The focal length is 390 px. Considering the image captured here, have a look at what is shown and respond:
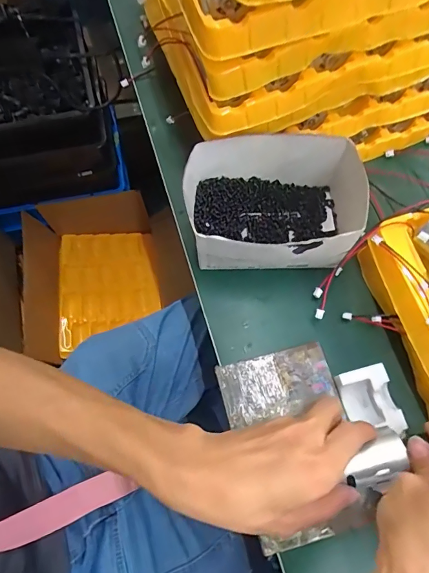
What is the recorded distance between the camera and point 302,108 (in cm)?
33.9

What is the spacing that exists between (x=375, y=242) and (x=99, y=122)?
575 mm

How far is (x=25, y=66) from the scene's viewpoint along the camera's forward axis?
740 millimetres

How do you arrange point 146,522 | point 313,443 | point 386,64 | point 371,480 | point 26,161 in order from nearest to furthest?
point 313,443 < point 371,480 < point 386,64 < point 146,522 < point 26,161

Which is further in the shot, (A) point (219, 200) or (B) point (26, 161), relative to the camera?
(B) point (26, 161)

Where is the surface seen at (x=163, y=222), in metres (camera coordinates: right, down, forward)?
(-0.139, -0.172, 1.050)

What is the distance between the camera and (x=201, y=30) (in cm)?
26.7

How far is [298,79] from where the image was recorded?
319mm

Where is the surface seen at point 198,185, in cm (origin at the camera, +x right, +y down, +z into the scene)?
(-1.7, -10.2, 39.2)

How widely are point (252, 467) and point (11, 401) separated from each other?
0.563ft

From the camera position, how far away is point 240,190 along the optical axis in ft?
1.314

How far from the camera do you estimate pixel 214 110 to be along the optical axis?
0.321m

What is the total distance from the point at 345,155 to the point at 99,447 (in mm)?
321

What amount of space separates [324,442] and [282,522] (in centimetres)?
5.6

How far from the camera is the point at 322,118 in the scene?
38.4 centimetres

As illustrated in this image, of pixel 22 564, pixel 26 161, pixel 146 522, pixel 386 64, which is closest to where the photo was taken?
pixel 386 64

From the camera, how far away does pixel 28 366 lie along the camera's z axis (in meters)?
0.294

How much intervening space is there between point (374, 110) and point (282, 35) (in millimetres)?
158

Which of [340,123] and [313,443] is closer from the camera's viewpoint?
[313,443]

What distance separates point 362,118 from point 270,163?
0.101m

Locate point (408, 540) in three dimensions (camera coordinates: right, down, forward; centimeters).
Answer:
(10.5, 13.9, 21.2)

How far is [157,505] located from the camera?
17.74 inches

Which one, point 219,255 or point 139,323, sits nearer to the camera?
point 219,255
